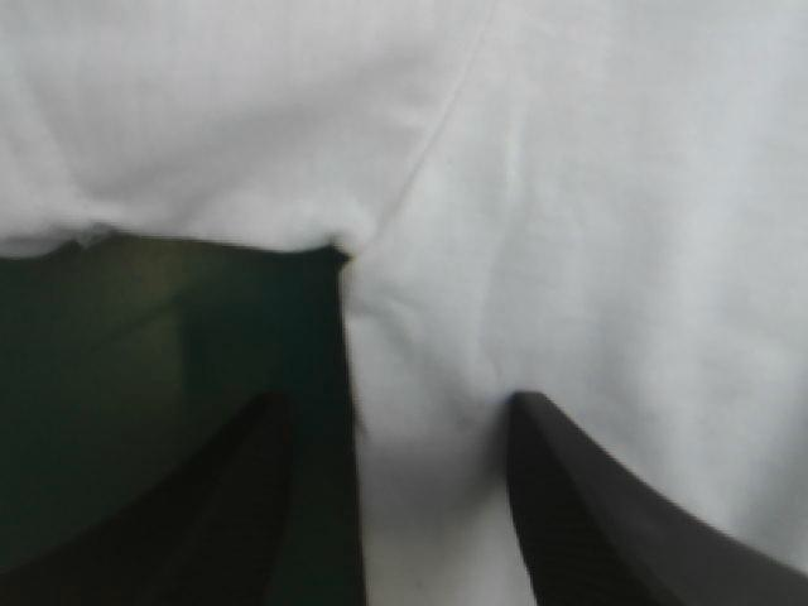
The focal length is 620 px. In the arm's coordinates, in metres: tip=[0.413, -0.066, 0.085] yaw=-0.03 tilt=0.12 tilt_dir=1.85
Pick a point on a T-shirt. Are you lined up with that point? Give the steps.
T-shirt: at (568, 191)
Where the gripper would land: (407, 429)
Error right in the picture ~ 0.030 m
Error up in the picture ~ 0.045 m
Picture right, in the arm's axes = (cos(yaw), sin(yaw)) = (cos(-0.03), sin(-0.03)) = (1.000, -0.030)
Picture up, in the arm's axes = (-sin(yaw), cos(yaw)) = (0.030, 1.000)
Move = error right * picture right + error up * picture up = 0.030 * (1.000, -0.030) + 0.045 * (0.030, 1.000) = (0.031, 0.044) m
New position = tip + move = (0.413, -0.066) + (0.031, 0.044) = (0.444, -0.022) m
Distance to move = sqrt(0.031**2 + 0.044**2) = 0.054 m
Lined up (within 0.02 m)? 0.054 >= 0.02, so no
